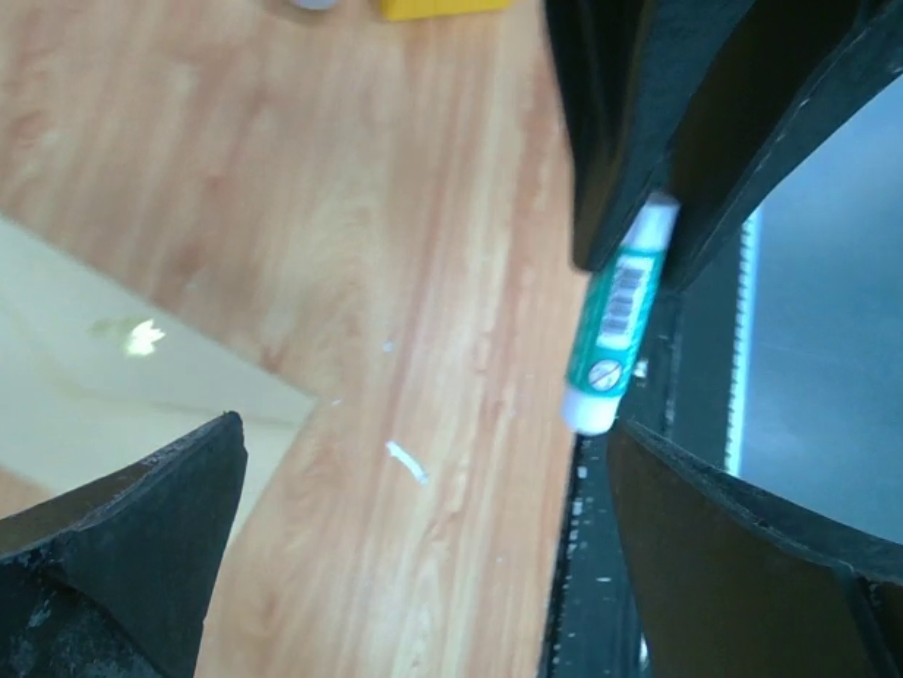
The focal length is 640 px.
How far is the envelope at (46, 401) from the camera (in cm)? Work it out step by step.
Physical span ≈ 11.0 cm
Edge pixels: (6, 471), (116, 284)
Span in the image = sqrt((116 - 6)^2 + (471 - 284)^2) = 217 px
Depth = focal length * physical span / span in the image = 640 * 11.0 / 217 = 32.4 cm
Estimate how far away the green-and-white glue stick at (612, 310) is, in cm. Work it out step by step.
Physical span ≈ 1.8 cm
Edge pixels: (585, 303), (645, 320)
Span in the image = sqrt((645 - 585)^2 + (320 - 303)^2) = 62 px
Depth = focal length * physical span / span in the image = 640 * 1.8 / 62 = 18.6 cm
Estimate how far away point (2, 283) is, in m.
0.33
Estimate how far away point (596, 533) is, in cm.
42.0
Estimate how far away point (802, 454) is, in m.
0.48
